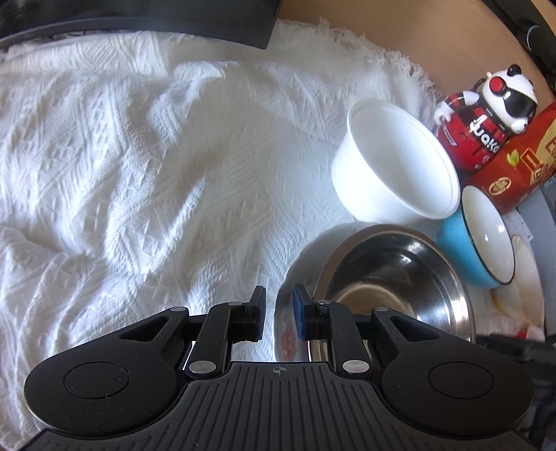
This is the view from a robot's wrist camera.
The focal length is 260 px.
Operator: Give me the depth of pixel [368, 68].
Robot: 30.5 cm
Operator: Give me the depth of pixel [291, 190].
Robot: 25.7 cm
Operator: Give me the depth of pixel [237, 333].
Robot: 9.4 cm
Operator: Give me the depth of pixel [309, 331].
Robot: 10.1 cm
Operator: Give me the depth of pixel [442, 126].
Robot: 32.5 cm
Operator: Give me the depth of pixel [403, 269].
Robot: 20.0 cm
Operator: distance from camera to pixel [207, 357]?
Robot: 6.3 cm
